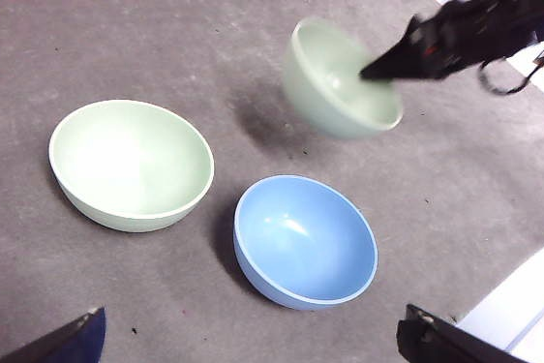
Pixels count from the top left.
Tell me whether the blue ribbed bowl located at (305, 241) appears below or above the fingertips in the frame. Above.
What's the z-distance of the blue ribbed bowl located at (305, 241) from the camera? Approximately 45.1 cm.
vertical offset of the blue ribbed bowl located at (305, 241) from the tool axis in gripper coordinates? 9.4 cm down.
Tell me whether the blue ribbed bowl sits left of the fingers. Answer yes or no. No.
